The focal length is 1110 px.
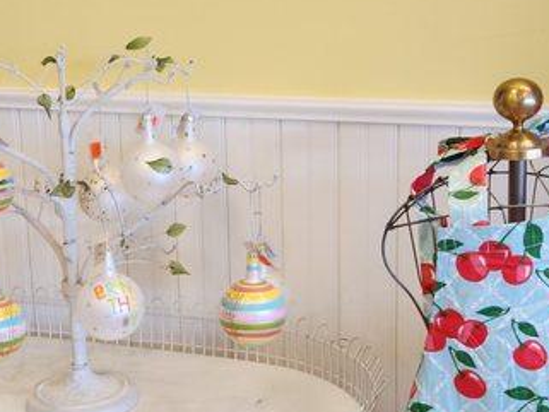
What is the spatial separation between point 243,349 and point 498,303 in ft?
2.03

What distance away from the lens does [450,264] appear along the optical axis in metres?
1.18

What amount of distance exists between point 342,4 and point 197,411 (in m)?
0.58

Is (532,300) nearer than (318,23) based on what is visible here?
Yes

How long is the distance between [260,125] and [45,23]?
38 centimetres

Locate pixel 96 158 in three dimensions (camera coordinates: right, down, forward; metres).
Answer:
(-0.24, -0.06, 1.47)

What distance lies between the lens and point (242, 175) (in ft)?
5.37

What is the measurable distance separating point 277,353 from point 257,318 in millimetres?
319

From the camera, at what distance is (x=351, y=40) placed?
1.52 metres

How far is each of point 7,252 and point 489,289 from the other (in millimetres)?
936

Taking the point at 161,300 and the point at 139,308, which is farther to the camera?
the point at 161,300

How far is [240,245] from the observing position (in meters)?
1.67

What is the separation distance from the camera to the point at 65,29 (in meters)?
1.67

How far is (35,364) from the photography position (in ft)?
5.32

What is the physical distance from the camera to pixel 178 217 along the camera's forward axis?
66.8 inches

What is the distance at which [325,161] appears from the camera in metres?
1.59

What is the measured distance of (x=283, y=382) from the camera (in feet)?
5.06

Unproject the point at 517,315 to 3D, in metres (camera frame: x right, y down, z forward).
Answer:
(0.25, 0.11, 1.16)

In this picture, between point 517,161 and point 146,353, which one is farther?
point 146,353

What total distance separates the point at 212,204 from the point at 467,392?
0.60 meters

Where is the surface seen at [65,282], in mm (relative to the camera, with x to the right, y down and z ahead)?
(-274, 101, 1443)
